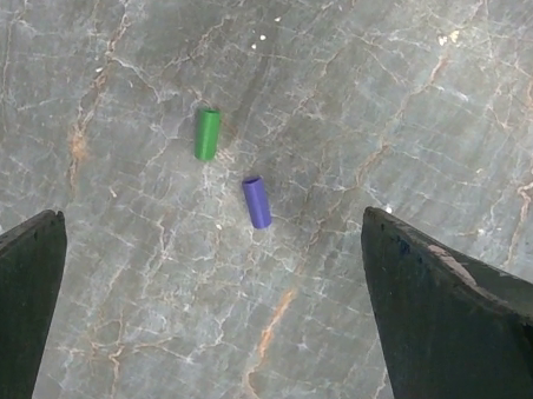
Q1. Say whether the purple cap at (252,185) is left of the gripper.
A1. no

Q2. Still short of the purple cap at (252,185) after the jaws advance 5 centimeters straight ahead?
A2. yes

